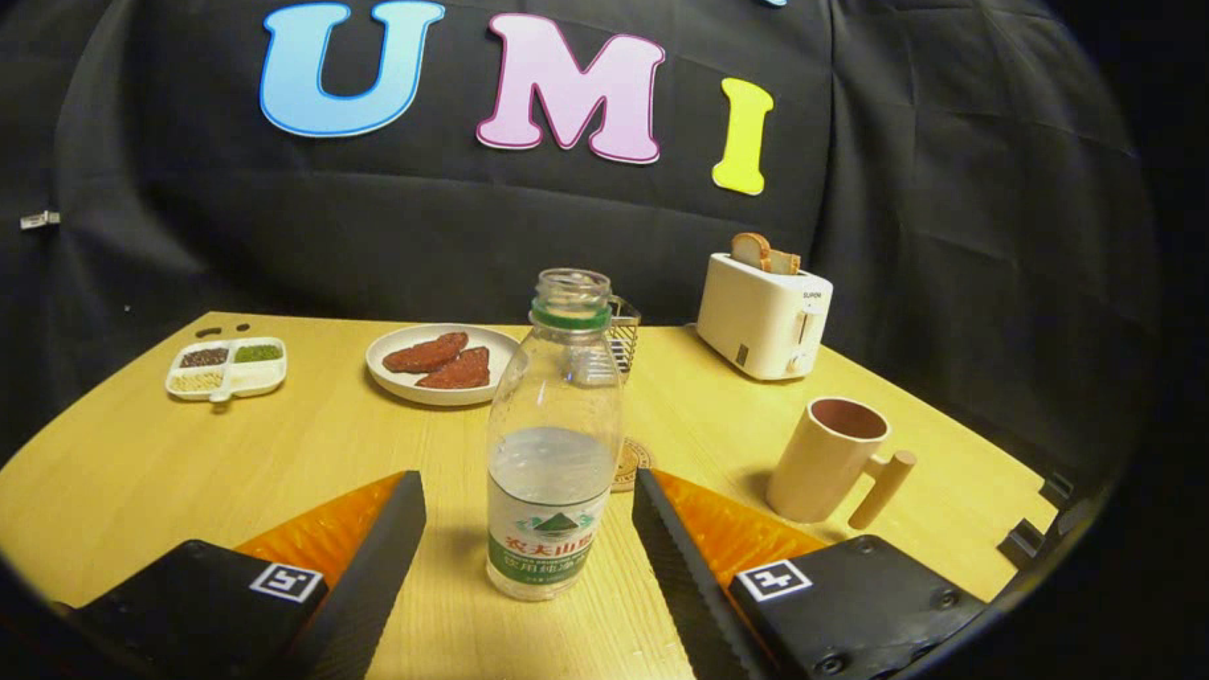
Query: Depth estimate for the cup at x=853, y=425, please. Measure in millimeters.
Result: 307 millimeters.
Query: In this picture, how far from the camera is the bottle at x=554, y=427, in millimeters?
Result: 169 millimeters.
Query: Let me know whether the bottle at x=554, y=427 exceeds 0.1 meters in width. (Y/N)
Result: N.
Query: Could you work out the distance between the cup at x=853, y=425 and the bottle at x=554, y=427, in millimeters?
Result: 320 millimeters.
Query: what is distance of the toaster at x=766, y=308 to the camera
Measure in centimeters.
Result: 57.1 centimeters.
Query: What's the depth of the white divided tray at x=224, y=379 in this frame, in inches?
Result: 16.1 inches.
